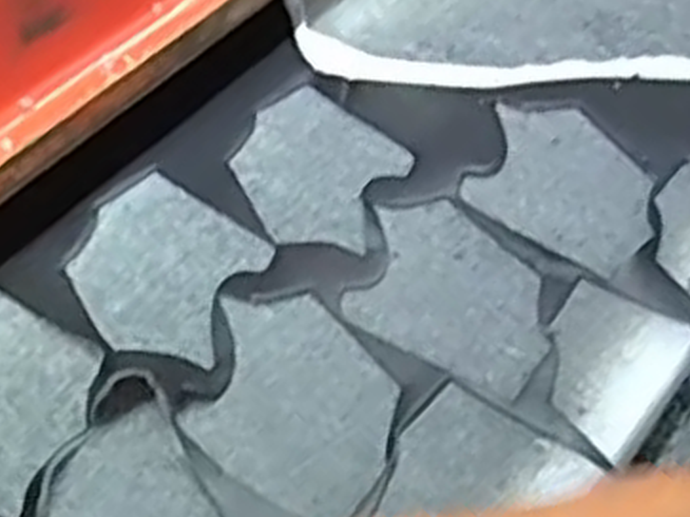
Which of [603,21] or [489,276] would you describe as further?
[603,21]

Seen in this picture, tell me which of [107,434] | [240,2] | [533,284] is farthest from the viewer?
[240,2]

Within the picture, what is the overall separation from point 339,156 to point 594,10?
229 millimetres

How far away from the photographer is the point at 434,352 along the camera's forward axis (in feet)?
1.91

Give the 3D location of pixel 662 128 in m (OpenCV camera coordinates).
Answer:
(0.194, -0.080, 0.692)

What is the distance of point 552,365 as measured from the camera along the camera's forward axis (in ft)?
1.87

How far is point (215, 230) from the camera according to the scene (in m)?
0.65

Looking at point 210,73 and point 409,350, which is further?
point 210,73

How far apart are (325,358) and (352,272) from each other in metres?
0.06

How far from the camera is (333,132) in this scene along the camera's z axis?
2.293 ft

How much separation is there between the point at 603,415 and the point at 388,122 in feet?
0.79

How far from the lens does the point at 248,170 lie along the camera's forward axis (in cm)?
67.8

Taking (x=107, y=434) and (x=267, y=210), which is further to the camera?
(x=267, y=210)

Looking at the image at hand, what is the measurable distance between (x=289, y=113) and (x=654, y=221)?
0.23 metres

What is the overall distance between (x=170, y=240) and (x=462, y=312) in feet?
0.56

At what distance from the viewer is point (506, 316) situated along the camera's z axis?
595 millimetres

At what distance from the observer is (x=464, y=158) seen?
676mm

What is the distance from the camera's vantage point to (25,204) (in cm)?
63.1

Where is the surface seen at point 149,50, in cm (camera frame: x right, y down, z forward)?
(-11.4, -12.2, 65.2)

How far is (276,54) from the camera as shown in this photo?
75.3cm

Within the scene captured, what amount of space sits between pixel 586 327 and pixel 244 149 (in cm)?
23.5

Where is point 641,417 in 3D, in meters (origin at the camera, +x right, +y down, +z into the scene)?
(0.141, 0.075, 0.552)

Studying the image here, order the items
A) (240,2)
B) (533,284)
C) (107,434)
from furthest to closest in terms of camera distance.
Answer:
(240,2)
(533,284)
(107,434)
